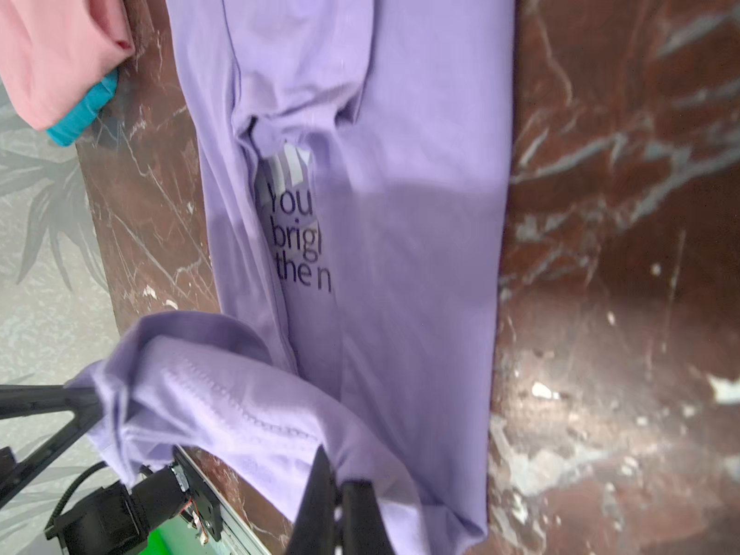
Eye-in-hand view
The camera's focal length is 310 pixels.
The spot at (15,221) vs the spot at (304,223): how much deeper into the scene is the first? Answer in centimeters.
27.8 centimeters.
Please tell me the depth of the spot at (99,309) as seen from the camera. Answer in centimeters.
57.3 centimeters.
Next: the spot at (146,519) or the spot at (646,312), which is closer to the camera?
The spot at (646,312).
